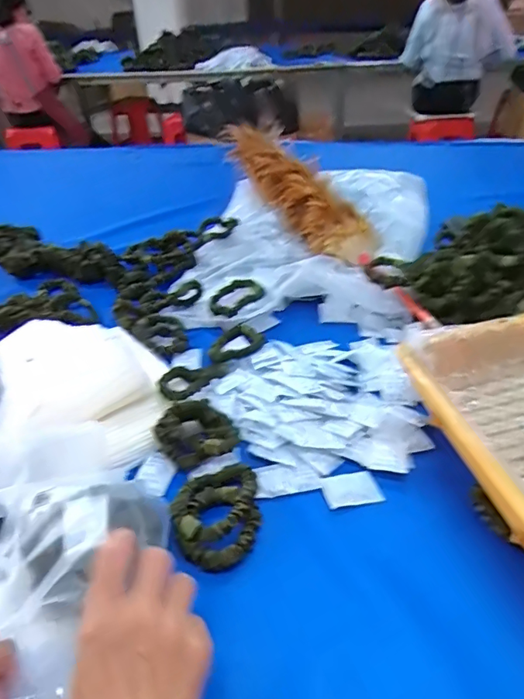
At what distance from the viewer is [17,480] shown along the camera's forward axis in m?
0.441

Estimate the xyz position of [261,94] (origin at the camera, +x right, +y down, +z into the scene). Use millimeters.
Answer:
(-2, -1346, 2625)

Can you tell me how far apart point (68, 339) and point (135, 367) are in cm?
14.4

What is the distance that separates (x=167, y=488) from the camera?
0.445m

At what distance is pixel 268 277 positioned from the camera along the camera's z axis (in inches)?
30.28

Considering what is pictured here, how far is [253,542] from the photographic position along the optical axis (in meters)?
0.396

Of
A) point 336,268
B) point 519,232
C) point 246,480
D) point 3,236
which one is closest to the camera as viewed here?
point 246,480

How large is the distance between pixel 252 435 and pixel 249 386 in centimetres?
6.4

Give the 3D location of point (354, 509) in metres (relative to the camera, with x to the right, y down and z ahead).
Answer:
(0.080, 0.138, 0.428)

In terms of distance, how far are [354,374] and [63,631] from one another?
1.221 feet

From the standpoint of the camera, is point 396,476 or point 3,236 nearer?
point 396,476

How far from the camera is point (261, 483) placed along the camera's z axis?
1.436 feet

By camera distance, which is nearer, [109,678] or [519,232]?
[109,678]

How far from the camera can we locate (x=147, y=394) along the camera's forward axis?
0.524 metres

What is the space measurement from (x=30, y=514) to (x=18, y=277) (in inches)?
21.17

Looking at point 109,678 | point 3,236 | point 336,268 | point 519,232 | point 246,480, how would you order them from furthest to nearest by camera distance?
point 3,236
point 336,268
point 519,232
point 246,480
point 109,678

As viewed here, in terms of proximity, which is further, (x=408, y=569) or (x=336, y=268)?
(x=336, y=268)

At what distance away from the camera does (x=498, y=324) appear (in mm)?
500

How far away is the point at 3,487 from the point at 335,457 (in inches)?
11.80

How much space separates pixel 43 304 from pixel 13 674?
1.589 feet

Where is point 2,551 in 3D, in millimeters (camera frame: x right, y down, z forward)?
(-211, 164, 406)

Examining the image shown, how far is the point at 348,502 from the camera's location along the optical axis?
17.08 inches

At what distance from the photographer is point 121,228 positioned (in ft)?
3.350
